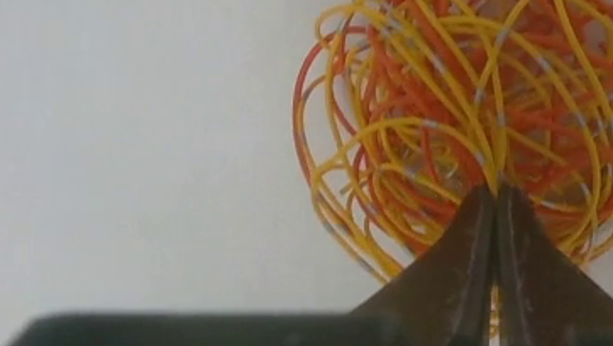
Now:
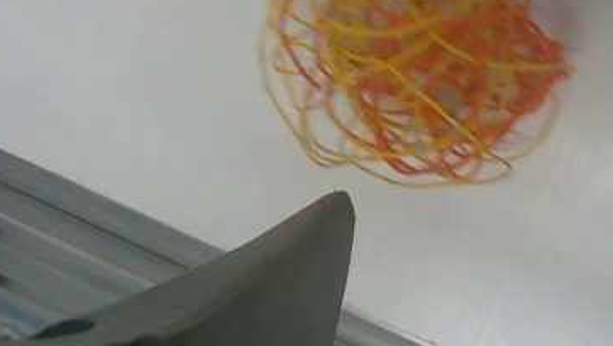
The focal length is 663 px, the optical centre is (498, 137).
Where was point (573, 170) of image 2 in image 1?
out of view
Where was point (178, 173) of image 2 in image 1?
out of view
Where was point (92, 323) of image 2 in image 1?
on the gripper
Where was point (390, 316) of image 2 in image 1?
out of view
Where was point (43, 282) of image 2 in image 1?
out of view
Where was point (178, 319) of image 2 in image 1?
on the gripper
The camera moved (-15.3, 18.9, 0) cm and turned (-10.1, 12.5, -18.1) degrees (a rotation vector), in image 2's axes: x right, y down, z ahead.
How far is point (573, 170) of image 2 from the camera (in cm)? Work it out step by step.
Match in image 1: out of view, so can't triangulate
Depth ≈ 27.0 cm
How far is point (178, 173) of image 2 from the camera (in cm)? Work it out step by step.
Match in image 1: out of view, so can't triangulate
Depth ≈ 31.4 cm
